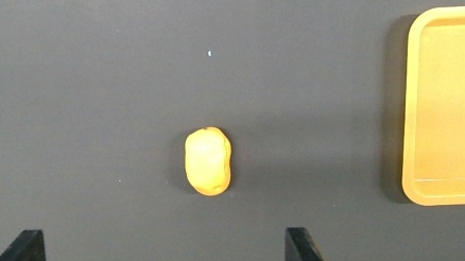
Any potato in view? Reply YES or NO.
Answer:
YES
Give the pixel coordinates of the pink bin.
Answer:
I don't see the pink bin anywhere in the frame.
